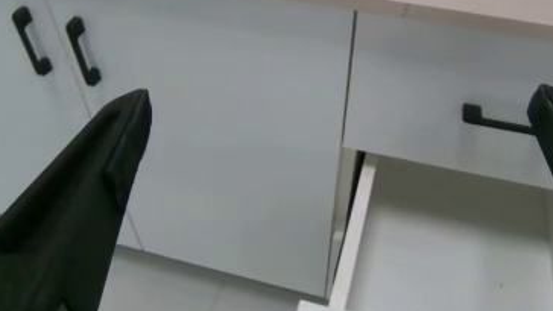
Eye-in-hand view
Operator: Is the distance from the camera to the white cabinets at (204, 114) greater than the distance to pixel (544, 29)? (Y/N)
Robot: Y.
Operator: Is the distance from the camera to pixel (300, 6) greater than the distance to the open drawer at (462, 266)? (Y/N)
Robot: N.
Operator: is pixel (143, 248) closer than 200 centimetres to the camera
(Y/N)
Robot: Y.
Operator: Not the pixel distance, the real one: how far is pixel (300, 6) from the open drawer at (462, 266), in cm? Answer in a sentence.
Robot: Between pixel (300, 6) and the open drawer at (462, 266), the distance is 46.5 centimetres.
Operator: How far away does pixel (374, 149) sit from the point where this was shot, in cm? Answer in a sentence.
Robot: Seen from the camera, pixel (374, 149) lies at a depth of 65.1 centimetres.
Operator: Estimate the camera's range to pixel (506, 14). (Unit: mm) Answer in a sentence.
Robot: The distance from the camera to pixel (506, 14) is 462 millimetres.
